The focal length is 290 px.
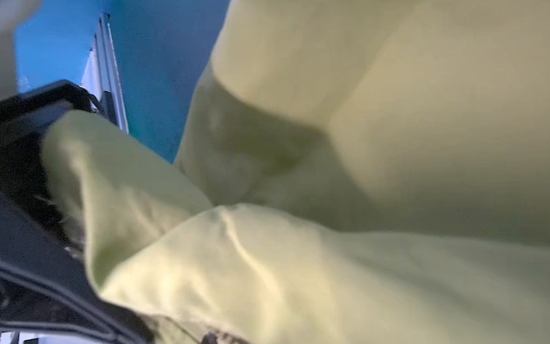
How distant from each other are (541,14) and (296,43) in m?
0.055

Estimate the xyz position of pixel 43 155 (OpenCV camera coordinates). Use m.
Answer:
(-0.089, -0.006, 0.100)

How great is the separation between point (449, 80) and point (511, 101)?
1.4 cm

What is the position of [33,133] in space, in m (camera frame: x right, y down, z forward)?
(-0.091, -0.014, 0.098)

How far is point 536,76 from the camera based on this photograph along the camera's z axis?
7.0 cm

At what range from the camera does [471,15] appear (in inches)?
3.11

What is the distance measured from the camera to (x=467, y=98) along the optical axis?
0.077m

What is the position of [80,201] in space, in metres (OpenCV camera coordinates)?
(-0.073, 0.010, 0.098)

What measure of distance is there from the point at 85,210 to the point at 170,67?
20.1 cm

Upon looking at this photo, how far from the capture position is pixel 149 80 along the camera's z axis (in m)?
0.287

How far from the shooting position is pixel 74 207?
101 mm

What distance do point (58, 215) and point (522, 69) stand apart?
15.6cm

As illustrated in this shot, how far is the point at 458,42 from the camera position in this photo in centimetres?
8.0

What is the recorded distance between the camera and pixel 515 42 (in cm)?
7.3

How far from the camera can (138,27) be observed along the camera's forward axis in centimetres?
33.7

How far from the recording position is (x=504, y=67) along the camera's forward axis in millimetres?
74
